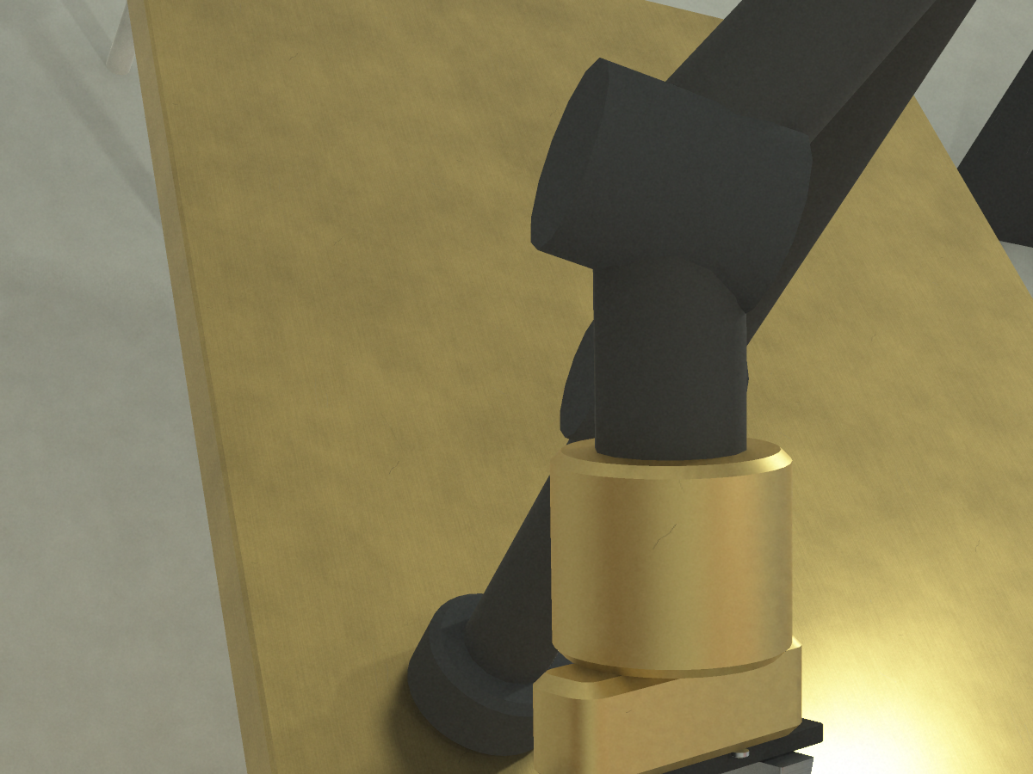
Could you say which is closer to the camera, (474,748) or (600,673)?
(600,673)

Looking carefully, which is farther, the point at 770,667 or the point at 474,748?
the point at 474,748

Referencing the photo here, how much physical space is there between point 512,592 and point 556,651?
4.0 cm

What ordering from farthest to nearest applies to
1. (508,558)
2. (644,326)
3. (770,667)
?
(508,558)
(770,667)
(644,326)

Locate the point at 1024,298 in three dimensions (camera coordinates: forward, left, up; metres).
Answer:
(1.439, -0.339, 0.059)

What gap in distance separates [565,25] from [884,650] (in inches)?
21.83

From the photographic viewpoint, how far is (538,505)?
88.9 cm

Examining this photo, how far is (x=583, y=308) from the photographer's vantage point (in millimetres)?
1227

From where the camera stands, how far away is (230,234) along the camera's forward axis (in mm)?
1150

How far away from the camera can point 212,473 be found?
1.03 m

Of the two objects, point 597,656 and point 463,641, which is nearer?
point 597,656

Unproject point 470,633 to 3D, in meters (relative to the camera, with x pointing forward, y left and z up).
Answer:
(0.932, 0.020, -0.107)

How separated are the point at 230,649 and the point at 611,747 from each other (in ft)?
1.42

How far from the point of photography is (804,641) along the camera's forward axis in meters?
1.08

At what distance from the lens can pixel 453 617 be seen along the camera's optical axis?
946 millimetres

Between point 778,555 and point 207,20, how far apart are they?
820mm

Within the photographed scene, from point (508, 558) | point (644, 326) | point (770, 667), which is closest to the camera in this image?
point (644, 326)

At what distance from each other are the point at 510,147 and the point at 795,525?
32.0 centimetres

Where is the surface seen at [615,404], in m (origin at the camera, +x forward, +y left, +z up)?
(0.568, -0.026, -0.005)

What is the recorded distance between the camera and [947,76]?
336.4 centimetres

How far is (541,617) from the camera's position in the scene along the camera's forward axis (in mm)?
904

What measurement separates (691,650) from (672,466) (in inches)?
1.89

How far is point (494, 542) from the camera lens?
1048 mm
